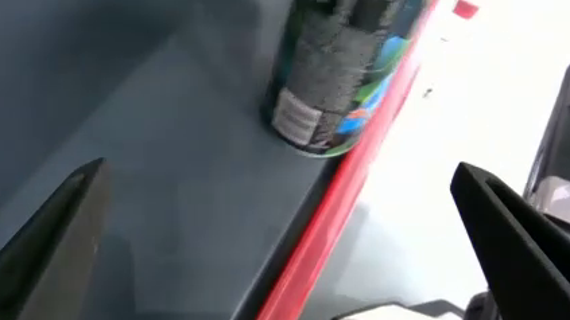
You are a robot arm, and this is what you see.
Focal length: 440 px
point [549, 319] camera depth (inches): 3.5
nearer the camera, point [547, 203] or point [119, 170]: point [119, 170]
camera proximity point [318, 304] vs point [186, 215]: point [186, 215]
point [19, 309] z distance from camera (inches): 2.8
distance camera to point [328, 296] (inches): 44.4
